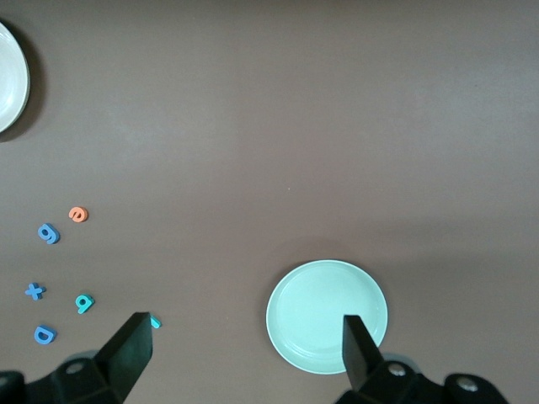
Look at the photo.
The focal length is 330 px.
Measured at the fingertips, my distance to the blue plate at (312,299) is 40.8 cm.
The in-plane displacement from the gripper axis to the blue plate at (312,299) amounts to 8.3 cm right and 14.7 cm down.
